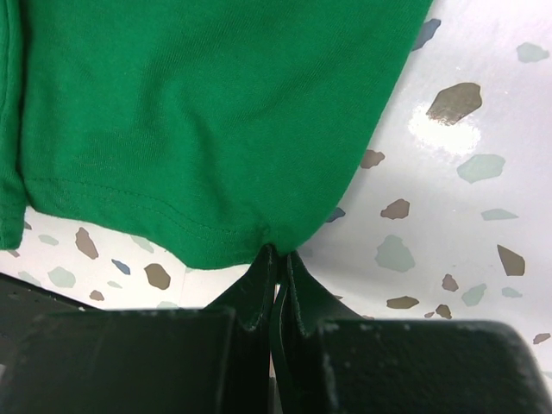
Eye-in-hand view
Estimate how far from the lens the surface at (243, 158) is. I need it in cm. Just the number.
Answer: 12.7
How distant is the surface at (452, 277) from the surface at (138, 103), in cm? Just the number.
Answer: 14.2
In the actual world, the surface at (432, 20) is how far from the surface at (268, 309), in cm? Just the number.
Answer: 9.0
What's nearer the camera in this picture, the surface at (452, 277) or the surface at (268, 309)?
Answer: surface at (268, 309)
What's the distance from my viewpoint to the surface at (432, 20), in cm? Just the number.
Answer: 9.4
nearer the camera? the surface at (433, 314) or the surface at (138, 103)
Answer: surface at (138, 103)
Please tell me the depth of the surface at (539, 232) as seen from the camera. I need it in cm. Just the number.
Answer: 12.3
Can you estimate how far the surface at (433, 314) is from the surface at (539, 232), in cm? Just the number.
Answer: 5.7
